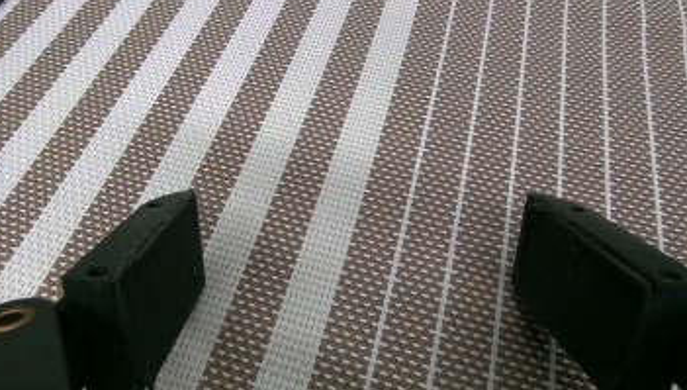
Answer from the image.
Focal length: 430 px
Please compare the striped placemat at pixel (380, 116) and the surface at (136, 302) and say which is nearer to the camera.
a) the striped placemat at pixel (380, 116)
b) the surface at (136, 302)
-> b
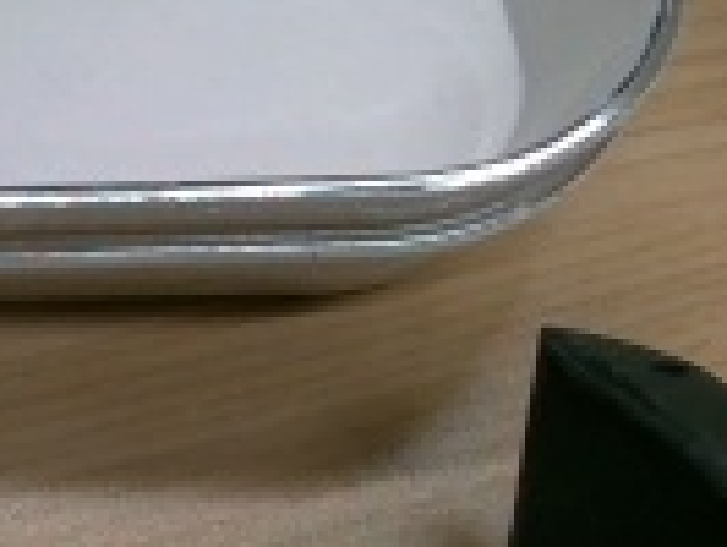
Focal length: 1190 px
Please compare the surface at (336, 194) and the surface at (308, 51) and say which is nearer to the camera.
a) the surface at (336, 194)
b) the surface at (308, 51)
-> a
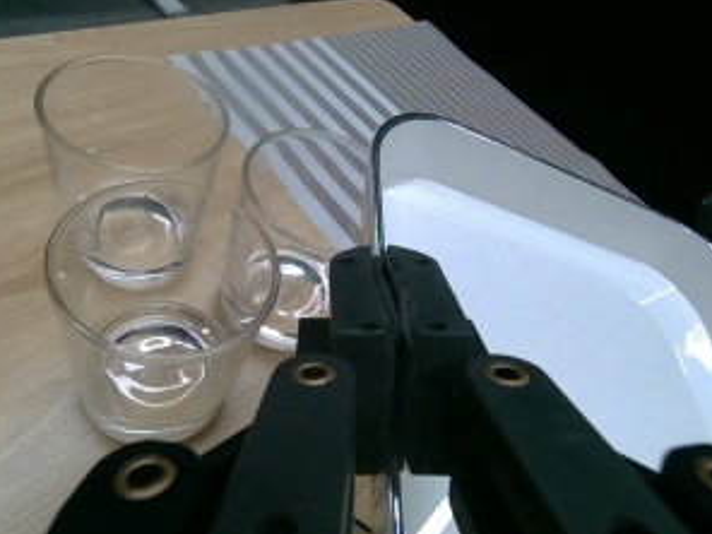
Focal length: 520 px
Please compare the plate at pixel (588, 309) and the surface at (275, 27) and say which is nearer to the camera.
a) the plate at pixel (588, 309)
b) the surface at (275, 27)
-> a
